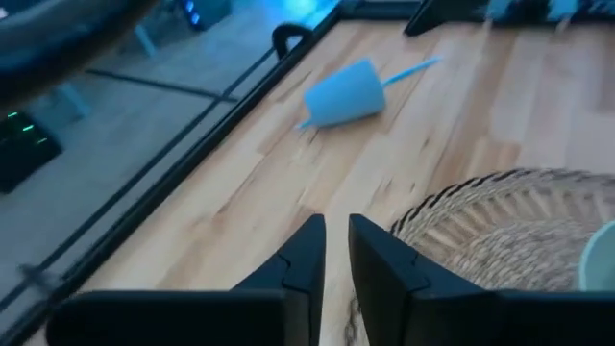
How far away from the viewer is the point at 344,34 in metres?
0.678

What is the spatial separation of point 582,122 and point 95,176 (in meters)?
2.415

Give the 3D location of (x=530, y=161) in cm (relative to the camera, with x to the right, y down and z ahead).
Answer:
(25.8, -1.7, 36.0)

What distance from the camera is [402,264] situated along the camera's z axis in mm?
69

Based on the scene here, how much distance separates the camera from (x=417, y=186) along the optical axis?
0.374m

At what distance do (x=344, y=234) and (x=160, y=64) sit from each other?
3.283 m

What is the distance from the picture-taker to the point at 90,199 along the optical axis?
1.895 m

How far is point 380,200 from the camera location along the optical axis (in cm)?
37.4

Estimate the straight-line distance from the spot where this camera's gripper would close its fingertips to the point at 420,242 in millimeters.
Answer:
247

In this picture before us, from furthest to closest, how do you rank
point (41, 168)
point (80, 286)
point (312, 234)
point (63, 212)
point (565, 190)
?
point (41, 168), point (63, 212), point (80, 286), point (565, 190), point (312, 234)

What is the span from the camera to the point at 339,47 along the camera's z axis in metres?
0.643

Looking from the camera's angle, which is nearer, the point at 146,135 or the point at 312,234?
the point at 312,234

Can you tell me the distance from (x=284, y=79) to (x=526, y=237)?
0.473 meters

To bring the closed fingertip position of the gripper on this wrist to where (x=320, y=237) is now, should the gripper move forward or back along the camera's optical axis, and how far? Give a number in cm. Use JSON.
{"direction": "back", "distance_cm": 2.5}

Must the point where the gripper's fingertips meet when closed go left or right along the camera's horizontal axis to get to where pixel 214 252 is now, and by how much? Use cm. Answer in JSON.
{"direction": "left", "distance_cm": 12.6}

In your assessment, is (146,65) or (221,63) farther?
(146,65)

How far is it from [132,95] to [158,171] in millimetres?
1218

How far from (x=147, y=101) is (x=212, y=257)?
2643 mm

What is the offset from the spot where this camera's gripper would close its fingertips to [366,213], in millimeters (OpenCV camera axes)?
(57, 25, 257)

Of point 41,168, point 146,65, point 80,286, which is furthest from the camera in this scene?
point 146,65

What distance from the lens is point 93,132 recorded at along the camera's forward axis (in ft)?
8.016

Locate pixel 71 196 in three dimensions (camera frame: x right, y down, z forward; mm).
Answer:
(-1509, 129, 1954)

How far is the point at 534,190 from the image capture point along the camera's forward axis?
0.333 meters

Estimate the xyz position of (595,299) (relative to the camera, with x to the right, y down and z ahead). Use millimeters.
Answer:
(32, 14, 35)

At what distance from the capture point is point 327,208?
0.384m

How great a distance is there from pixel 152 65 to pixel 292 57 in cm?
299.5

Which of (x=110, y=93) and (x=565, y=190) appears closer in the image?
(x=565, y=190)
